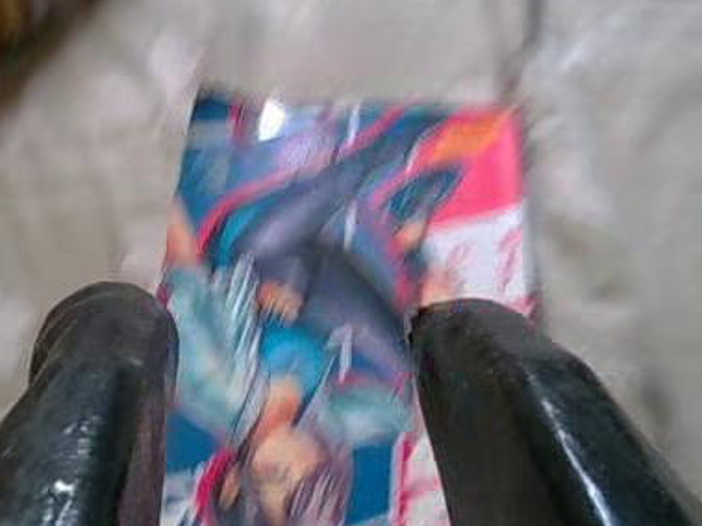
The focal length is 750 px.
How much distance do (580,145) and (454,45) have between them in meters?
0.07

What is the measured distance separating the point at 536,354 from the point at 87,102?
0.27 meters

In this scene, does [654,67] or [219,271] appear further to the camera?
[654,67]

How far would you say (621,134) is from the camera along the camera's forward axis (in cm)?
30.6

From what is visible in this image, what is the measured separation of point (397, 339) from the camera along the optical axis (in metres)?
0.25

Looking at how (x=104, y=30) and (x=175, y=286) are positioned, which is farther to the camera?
(x=104, y=30)

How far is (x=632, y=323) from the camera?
26.1 cm

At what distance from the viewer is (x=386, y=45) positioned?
0.32 m

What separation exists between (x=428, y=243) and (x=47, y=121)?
0.527ft

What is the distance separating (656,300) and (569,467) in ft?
0.73

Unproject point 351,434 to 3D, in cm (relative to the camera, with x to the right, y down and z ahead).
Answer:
(0.0, 5.3, 23.3)

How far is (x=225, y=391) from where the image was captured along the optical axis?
238 mm

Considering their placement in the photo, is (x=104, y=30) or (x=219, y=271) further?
(x=104, y=30)

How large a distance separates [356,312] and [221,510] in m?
0.08

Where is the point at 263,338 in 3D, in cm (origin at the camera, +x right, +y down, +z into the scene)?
(-2.9, 2.5, 24.7)

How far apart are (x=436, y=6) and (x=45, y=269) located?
0.20 metres

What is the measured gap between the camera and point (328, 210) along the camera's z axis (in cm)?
27.3

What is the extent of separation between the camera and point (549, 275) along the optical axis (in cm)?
26.5

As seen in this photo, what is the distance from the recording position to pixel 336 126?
0.29 meters

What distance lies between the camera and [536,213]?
27.8cm

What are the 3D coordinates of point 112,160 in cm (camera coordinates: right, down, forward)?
(-9.4, -4.0, 28.5)
